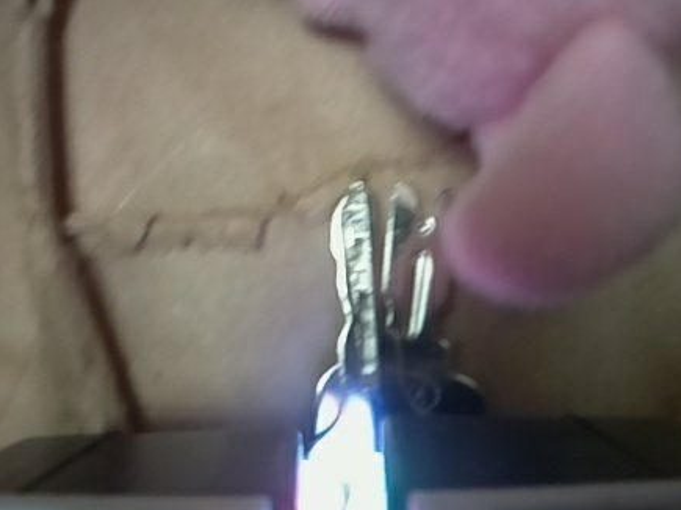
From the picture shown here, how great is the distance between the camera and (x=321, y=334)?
7.1 cm

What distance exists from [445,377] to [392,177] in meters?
0.028

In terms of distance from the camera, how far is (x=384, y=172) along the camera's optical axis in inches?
2.81

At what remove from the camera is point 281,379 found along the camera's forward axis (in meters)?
0.071

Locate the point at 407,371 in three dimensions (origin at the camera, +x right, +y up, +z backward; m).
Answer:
(0.009, -0.016, -0.069)

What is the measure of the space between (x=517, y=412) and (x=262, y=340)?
3.8 cm

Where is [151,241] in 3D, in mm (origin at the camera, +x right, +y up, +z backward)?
(-26, 2, -70)

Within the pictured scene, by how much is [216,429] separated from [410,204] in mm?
41

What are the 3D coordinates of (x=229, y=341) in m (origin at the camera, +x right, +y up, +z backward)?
(-0.015, -0.012, -0.071)

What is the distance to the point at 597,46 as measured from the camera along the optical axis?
0.128 ft

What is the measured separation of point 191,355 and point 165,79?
0.127 ft

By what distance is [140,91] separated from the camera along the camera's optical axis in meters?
0.071

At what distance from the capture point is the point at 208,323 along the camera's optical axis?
0.233 ft

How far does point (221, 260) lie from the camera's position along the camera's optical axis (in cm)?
7.1

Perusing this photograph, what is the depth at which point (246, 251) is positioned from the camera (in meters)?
0.071

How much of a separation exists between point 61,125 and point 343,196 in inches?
1.60

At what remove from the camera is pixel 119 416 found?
0.069 meters

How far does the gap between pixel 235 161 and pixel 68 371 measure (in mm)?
38
